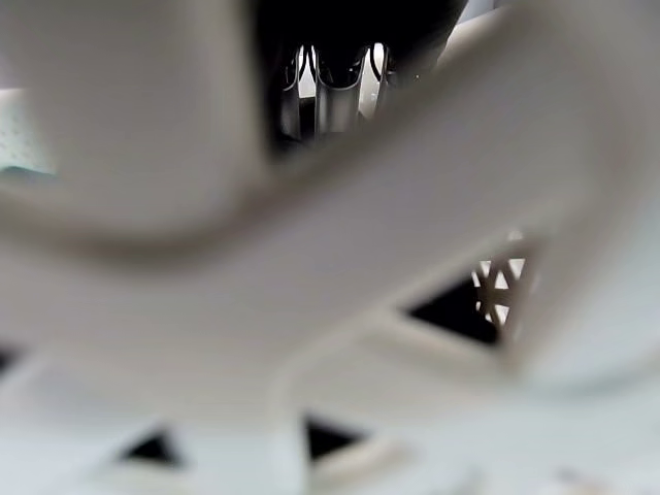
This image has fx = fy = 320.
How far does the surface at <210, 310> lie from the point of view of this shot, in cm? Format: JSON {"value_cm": 6}
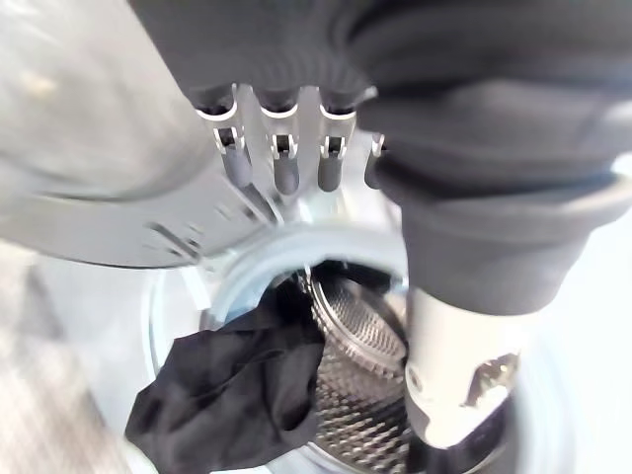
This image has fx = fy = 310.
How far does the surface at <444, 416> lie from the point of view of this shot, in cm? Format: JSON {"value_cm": 11}
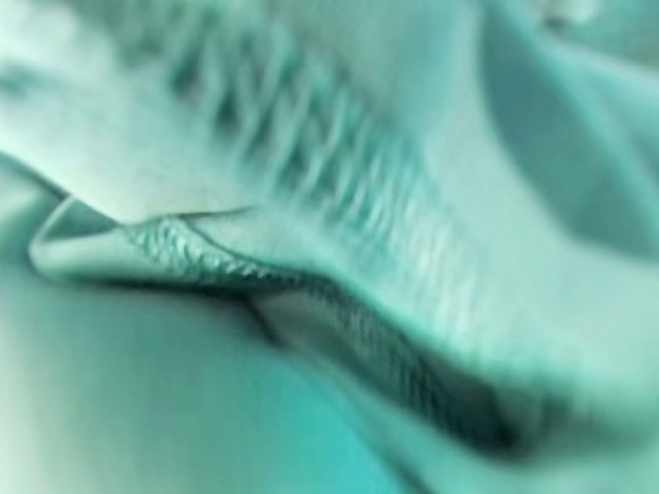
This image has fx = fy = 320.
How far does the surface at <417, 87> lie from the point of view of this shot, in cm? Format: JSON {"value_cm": 9}
